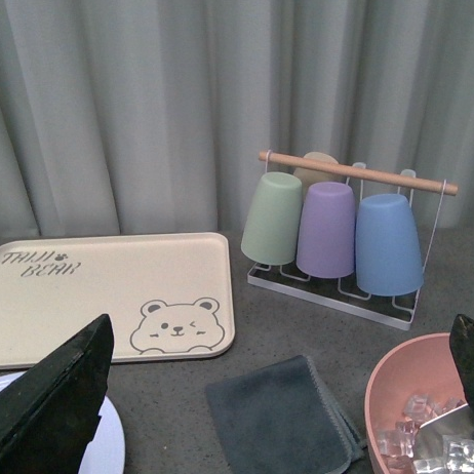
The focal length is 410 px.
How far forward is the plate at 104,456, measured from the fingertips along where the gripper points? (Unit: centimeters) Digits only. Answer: 13.6
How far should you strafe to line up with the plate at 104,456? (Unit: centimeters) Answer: left by 12.9
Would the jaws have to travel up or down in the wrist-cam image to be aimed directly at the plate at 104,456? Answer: down
